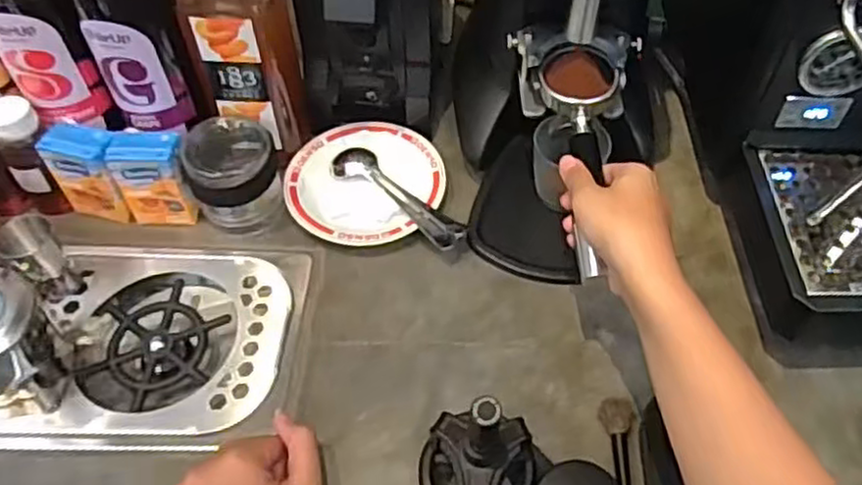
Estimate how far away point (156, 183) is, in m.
0.578
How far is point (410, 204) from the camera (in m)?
0.635
